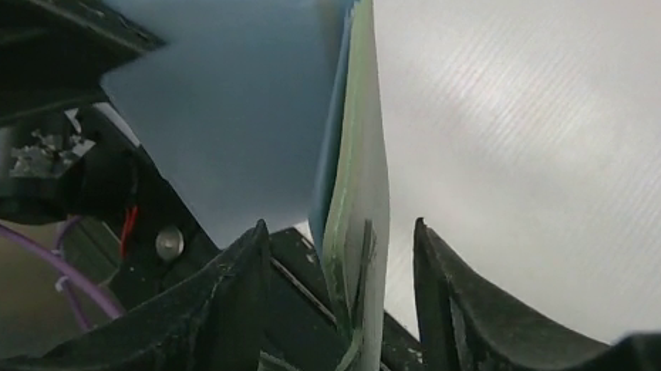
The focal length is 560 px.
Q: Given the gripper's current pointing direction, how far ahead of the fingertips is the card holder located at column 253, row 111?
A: 0.036 m
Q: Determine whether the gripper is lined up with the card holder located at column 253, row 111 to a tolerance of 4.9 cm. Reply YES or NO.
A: YES
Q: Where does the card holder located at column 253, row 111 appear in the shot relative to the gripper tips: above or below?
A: above
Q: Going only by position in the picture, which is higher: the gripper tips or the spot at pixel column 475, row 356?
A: the gripper tips
